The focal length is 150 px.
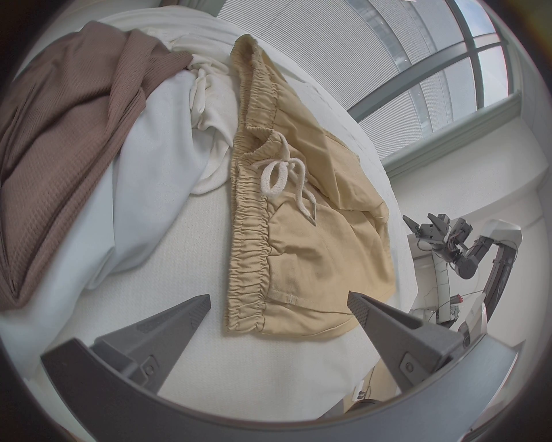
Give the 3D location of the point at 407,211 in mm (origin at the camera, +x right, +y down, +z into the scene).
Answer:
(1671, -121, 1516)

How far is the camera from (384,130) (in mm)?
1165

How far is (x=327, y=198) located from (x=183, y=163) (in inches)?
7.39

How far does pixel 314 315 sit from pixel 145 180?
0.175m

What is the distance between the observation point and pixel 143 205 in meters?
0.071

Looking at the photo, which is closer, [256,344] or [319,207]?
[256,344]

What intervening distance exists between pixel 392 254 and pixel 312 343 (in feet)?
1.383

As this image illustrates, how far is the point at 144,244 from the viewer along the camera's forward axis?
7.1cm

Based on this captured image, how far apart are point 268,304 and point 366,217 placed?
10.50 inches

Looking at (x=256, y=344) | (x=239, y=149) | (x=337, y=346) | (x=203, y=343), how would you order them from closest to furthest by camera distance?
(x=203, y=343) → (x=256, y=344) → (x=239, y=149) → (x=337, y=346)

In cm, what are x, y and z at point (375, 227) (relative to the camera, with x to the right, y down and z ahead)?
(23.1, 1.3, 30.8)

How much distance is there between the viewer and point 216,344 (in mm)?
82

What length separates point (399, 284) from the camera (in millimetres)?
401

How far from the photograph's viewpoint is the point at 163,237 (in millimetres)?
88

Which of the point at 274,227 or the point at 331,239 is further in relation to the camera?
the point at 331,239

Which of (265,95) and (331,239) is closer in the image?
(265,95)

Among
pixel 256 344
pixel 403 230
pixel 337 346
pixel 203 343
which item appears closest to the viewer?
pixel 203 343

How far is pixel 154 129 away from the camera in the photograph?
0.080 meters

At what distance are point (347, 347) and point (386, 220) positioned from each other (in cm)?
28.1

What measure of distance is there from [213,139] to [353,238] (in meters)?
0.243

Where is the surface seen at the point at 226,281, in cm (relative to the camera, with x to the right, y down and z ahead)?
(-3.8, 4.6, 10.5)

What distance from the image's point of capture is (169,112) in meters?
0.089

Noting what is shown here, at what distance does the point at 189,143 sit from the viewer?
0.336 ft
